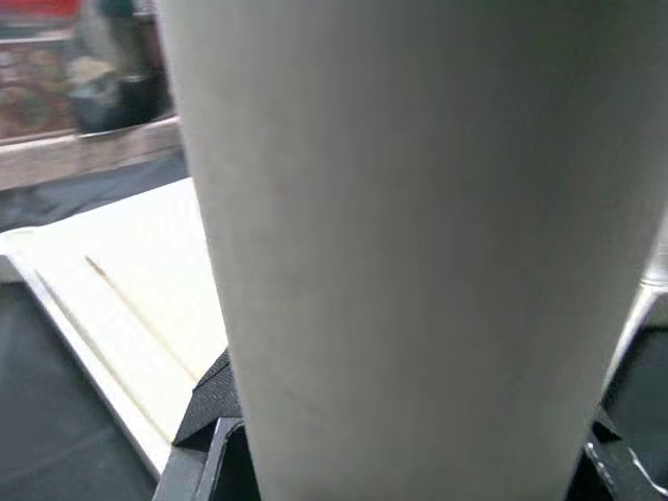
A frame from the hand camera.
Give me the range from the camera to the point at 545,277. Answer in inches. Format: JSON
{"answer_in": 1.8}

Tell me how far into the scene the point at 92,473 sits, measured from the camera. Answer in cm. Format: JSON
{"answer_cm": 25.3}

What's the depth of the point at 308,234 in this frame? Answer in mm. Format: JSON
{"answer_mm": 46}

